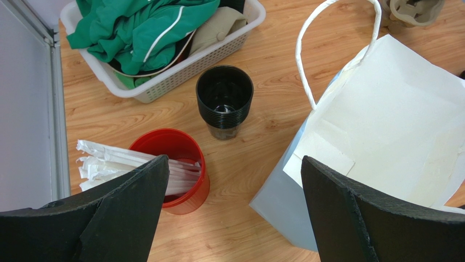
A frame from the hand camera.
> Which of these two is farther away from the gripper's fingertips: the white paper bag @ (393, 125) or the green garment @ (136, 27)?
The green garment
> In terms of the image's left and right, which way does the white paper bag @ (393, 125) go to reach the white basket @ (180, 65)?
Left
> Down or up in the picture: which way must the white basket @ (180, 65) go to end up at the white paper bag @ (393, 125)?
Down
